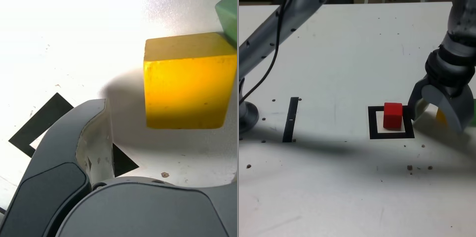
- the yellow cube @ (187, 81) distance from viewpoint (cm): 9.3
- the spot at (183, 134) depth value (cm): 16.2
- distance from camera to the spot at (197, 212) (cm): 5.2
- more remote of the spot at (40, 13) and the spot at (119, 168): spot at (119, 168)
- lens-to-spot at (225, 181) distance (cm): 18.7
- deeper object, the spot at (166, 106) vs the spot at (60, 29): spot at (60, 29)
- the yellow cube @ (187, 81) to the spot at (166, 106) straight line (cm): 1.7
